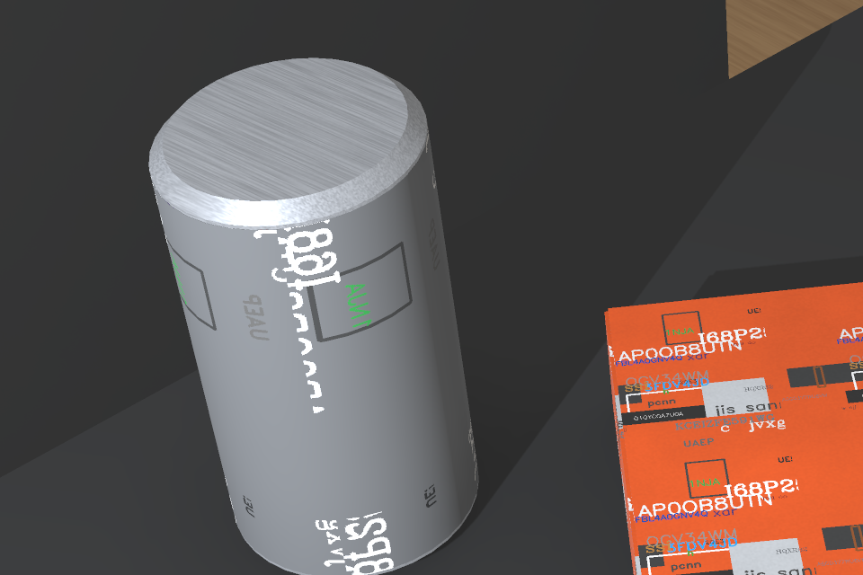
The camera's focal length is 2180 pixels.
Relative to the camera, the point at (215, 496) is deeper than the can at (321, 312) by 9.1 cm.
Relative to the camera, the point at (612, 162) is deeper than the point at (351, 228) by 20.0 cm.
Relative to the camera, the point at (164, 278) is deeper than the point at (245, 409) by 52.5 cm.
Looking through the camera, the point at (232, 150) is about 50.3 cm away.
